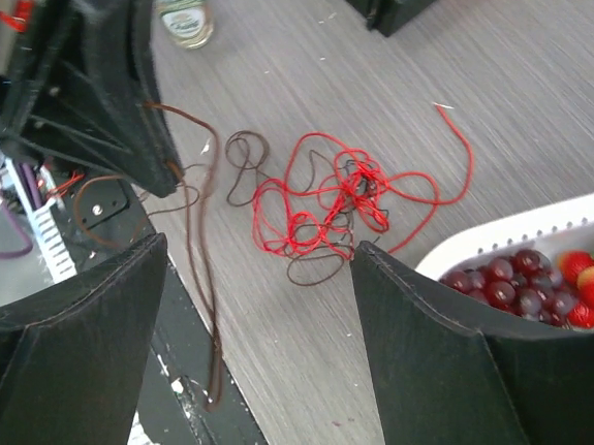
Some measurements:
Q1. Gripper's leading side when heading for the small bottle at (182, 3), camera view: right or left?
A1. Left.

Q2. Which direction, right or left, would a camera pan that heads away from the white basket at (554, 228)?
A2. Left.

